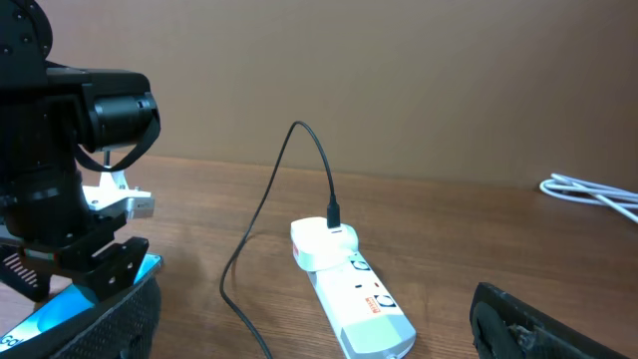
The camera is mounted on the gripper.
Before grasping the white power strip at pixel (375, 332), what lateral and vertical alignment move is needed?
Right by 5.0 cm; down by 16.5 cm.
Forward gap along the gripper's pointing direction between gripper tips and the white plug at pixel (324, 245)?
20.7 cm.
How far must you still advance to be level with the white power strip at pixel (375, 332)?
12.6 cm.
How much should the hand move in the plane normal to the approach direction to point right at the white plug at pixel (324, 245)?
Right by 0.8 cm; down by 13.3 cm.
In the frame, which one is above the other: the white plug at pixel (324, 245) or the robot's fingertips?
The white plug at pixel (324, 245).
